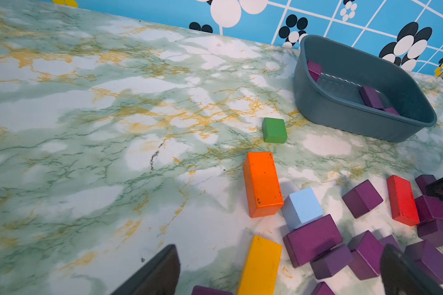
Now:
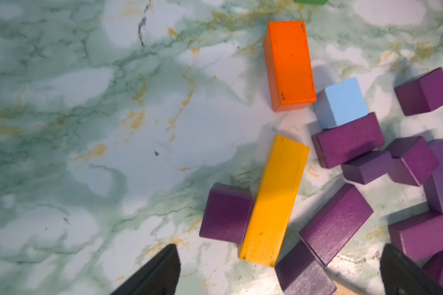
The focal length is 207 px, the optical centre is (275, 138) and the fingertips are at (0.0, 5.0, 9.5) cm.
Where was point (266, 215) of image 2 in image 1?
out of view
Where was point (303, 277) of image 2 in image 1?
out of view
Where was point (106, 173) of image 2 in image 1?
[87, 283]
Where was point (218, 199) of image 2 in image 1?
out of view
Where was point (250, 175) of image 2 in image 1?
[229, 279]
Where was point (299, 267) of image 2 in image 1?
out of view
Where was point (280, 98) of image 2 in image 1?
[256, 202]
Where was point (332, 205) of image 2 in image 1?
out of view
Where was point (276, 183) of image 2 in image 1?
[254, 284]
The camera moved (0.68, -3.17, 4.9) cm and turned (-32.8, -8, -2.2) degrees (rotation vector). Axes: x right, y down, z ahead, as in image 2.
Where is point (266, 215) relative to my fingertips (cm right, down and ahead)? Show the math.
Same point in image 1: out of view, so can't triangulate
Depth ≈ 15.7 cm
Right of the camera ≈ -0.7 cm
Down from the camera ≈ 5.5 cm
From the fingertips = (right, down, depth) - fingertips = (-0.7, 5.5, 15.7) - (0.0, 5.0, 9.5) = (-0.7, 0.5, 6.2) cm
Between the fingers? no
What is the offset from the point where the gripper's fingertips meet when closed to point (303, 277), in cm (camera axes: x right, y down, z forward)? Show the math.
Same point in image 1: out of view, so can't triangulate
Depth ≈ 14.6 cm
Right of the camera ≈ 1.9 cm
Down from the camera ≈ 9.3 cm
From the fingertips = (right, down, depth) - fingertips = (1.9, 9.3, 14.6) - (0.0, 5.0, 9.5) = (1.9, 4.3, 5.1) cm
Between the fingers? no
